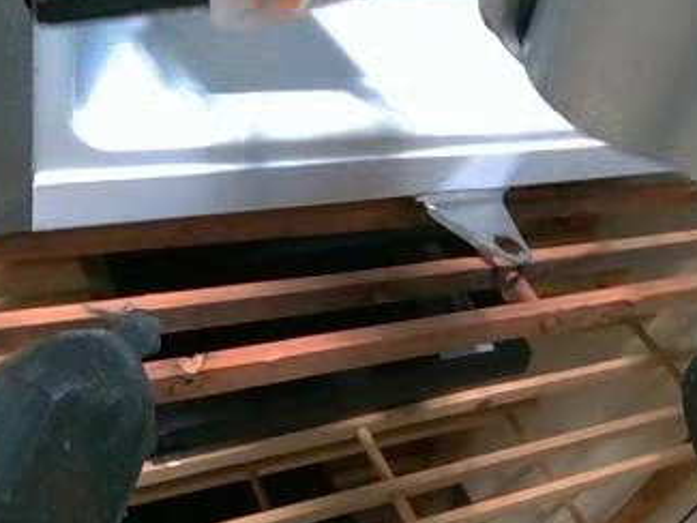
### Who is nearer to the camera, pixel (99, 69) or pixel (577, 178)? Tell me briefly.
pixel (99, 69)

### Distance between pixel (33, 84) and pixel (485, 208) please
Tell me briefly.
That's roughly 19.5 cm.

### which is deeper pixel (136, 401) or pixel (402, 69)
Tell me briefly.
The more distant is pixel (402, 69).

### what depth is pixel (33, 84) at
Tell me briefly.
Maybe 26.0 cm.

